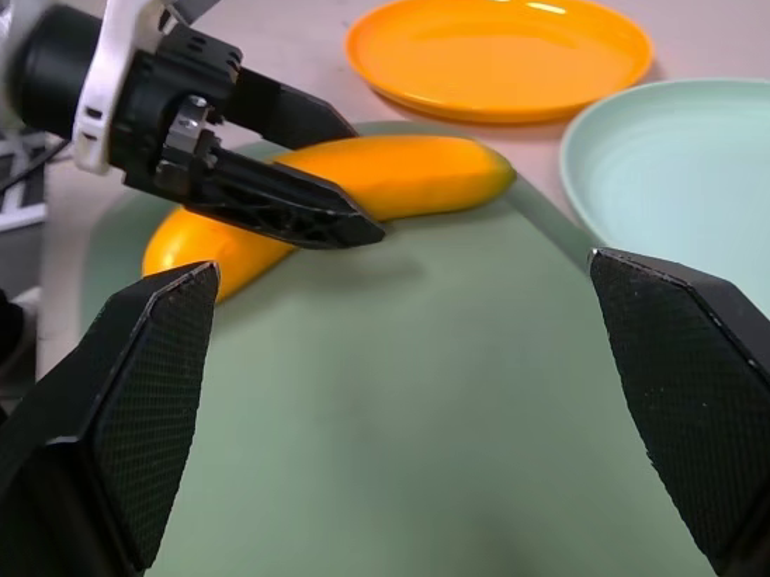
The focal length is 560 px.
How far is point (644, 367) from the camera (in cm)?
8.5
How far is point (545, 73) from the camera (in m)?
0.36
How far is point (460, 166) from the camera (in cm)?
24.9
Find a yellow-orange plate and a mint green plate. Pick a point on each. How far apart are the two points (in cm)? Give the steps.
Yellow-orange plate: at (526, 35), depth ≈ 41.2 cm
Mint green plate: at (645, 191), depth ≈ 25.7 cm
Difference in the image plane ≈ 13.0 cm
Depth difference = 41.2 − 25.7 = 15.5 cm
Straight-line distance = √(difference in the image plane² + depth difference²) = √(13.0² + 15.5²) = 20.2 cm
